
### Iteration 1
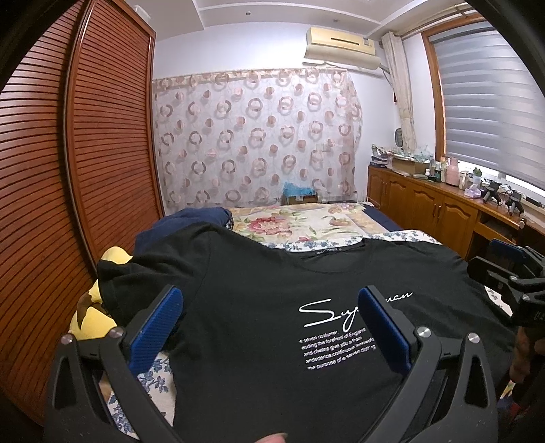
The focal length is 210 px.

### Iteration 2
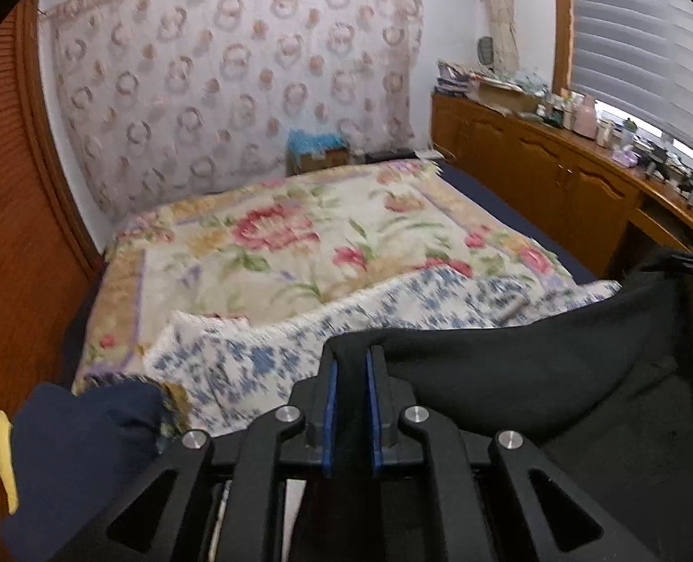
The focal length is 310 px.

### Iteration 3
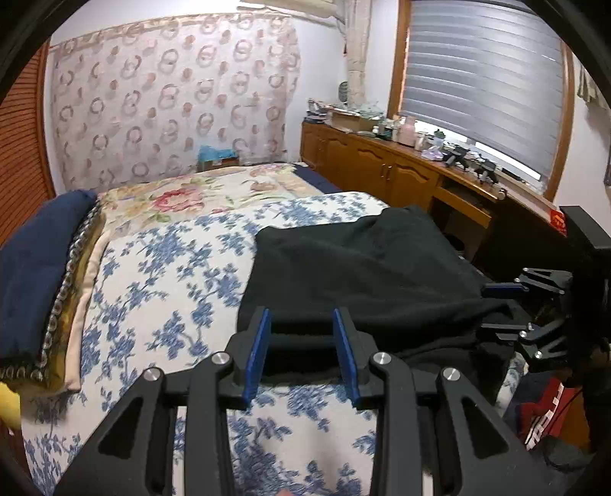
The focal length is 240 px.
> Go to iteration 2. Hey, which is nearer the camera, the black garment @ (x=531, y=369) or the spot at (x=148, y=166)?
black garment @ (x=531, y=369)
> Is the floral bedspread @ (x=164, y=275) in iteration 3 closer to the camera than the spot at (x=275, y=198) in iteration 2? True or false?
true

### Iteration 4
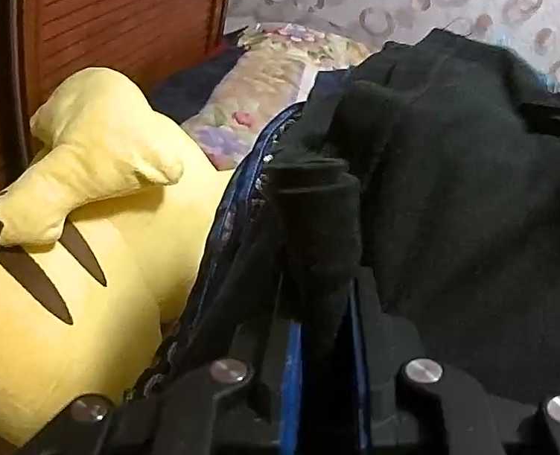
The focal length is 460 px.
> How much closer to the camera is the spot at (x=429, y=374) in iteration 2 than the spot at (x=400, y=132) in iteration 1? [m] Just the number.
1.78
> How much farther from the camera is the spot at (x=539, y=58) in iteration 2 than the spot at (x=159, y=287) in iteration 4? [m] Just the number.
0.81
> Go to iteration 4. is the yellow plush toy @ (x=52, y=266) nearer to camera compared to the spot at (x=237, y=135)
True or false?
true
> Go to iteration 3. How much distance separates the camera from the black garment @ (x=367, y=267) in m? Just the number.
0.25
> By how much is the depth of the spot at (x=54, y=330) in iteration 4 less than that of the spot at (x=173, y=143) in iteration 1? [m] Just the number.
1.61
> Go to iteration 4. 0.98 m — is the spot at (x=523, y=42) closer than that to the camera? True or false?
false
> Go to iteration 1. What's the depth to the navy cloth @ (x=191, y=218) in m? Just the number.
0.36
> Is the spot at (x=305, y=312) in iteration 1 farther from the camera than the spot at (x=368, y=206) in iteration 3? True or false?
false
